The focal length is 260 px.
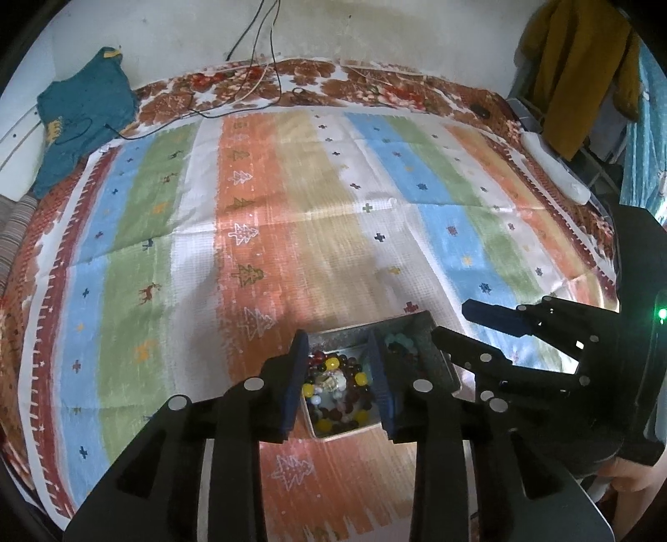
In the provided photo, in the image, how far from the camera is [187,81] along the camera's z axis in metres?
0.575

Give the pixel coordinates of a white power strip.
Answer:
(555, 167)

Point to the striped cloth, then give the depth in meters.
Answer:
(291, 217), 0.366 meters

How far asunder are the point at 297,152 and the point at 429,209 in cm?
27.2

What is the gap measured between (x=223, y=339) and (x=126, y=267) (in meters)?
0.194

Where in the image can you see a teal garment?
[83,117]

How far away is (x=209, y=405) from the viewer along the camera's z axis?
0.072 metres

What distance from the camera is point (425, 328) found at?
250 millimetres

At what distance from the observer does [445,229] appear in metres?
0.400

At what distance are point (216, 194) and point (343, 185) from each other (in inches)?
8.40

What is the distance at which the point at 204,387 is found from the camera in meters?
0.217

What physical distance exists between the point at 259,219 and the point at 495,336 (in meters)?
0.377

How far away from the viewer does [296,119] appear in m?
0.532

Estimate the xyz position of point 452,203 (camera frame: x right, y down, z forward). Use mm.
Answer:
(223, -139, 449)

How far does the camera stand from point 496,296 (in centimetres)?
34.5

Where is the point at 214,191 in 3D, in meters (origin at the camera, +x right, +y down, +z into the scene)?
(-0.204, -0.137, 0.371)

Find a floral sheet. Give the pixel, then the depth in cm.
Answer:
(367,83), 70.8 cm

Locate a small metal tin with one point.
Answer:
[333,333]

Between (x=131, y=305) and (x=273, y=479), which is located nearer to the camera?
(x=273, y=479)

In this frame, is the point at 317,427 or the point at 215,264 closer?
the point at 317,427

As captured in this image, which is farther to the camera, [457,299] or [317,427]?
[457,299]

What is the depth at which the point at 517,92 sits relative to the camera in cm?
83.1
